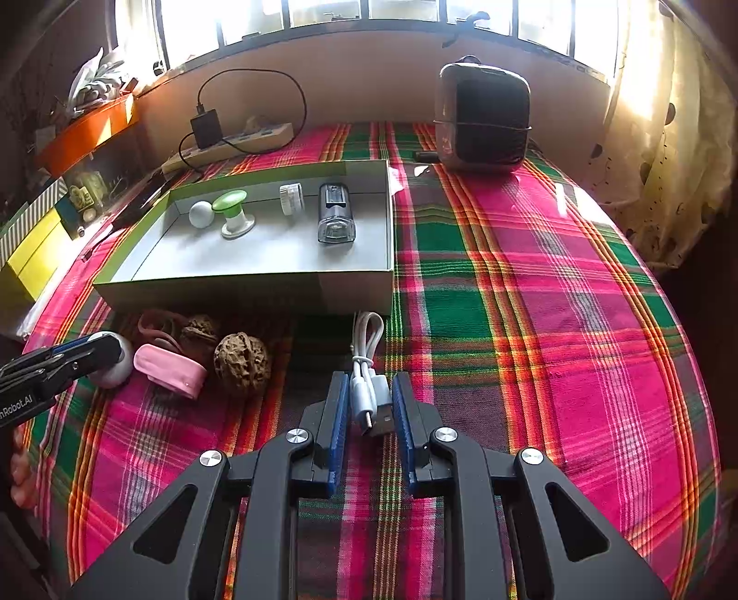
(1) Quick one: depth of the point at (393, 470) in centimeters?
Solution: 11.0 centimetres.
(2) How far away does the point at (540, 277) sit from the point where this was shot in centimeters?
Solution: 17.8 centimetres.
(3) Identify whichever of the point at (291, 72) and the point at (485, 376) lies farther from the camera.
Solution: The point at (291, 72).
(4) camera distance: the point at (340, 402) less than the point at (216, 464)?
Solution: No.
(5) What's the depth of the point at (134, 233) in this frame in centimeters?
Solution: 19.6 centimetres.
(6) Let me check the distance from the point at (216, 464) to the point at (291, 72). Report lengths in centimeters.
Solution: 57.7 centimetres.
